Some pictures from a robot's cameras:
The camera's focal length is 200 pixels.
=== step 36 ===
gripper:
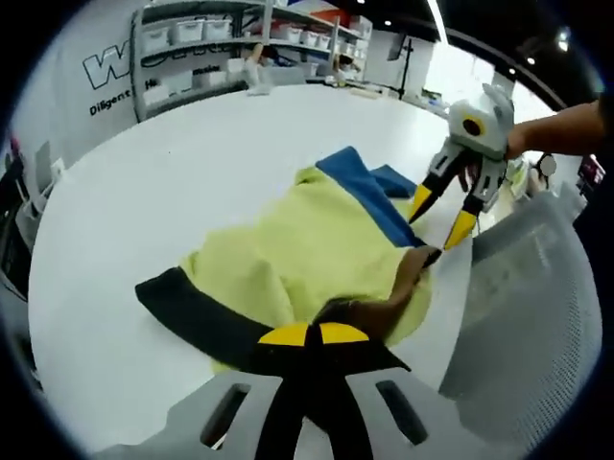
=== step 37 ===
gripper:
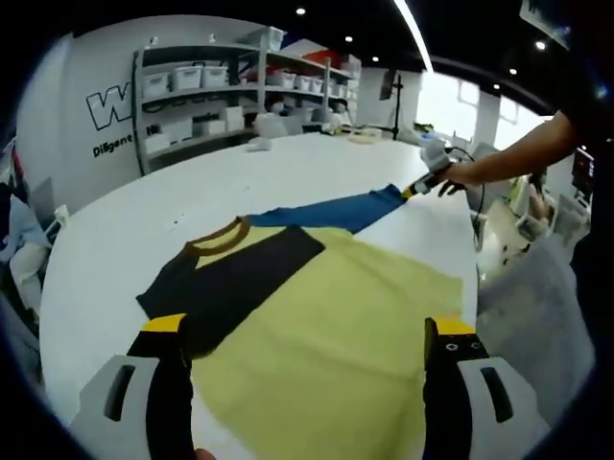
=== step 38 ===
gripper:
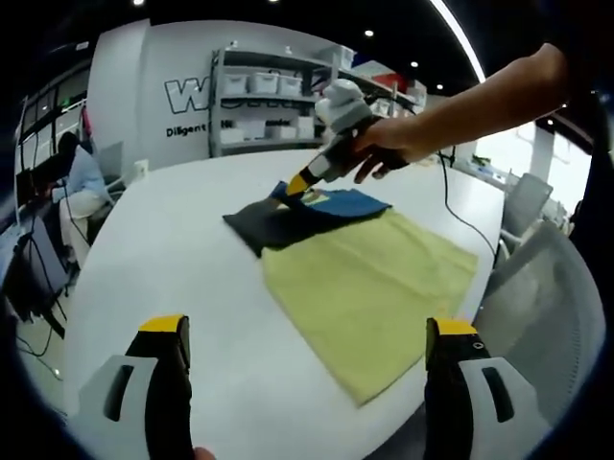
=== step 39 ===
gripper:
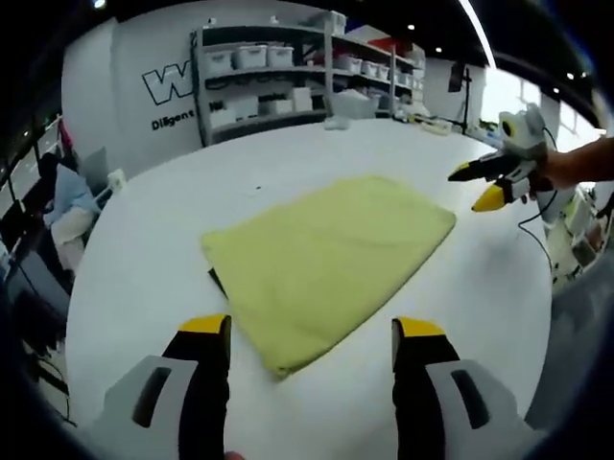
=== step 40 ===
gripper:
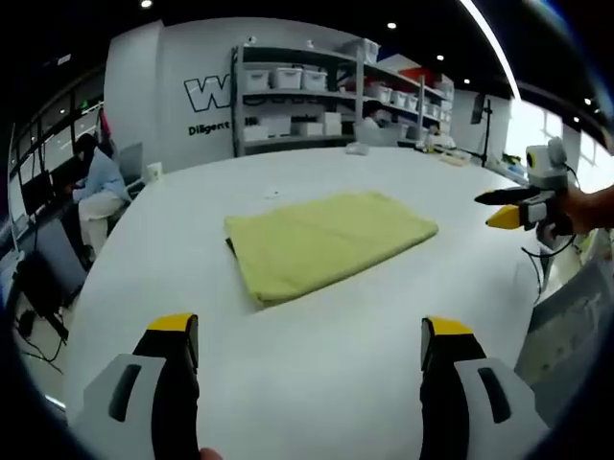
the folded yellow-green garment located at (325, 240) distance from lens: 33 cm
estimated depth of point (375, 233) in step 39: 28 cm
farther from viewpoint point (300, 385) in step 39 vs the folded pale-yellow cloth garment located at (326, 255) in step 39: the folded pale-yellow cloth garment located at (326, 255) in step 39
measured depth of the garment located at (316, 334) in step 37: 21 cm
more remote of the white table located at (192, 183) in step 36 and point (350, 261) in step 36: the white table located at (192, 183) in step 36
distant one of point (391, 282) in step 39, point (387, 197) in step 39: point (387, 197) in step 39
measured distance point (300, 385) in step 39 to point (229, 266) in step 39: 16 cm
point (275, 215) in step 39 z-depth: 32 cm
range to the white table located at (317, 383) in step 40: 14 cm
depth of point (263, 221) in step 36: 22 cm
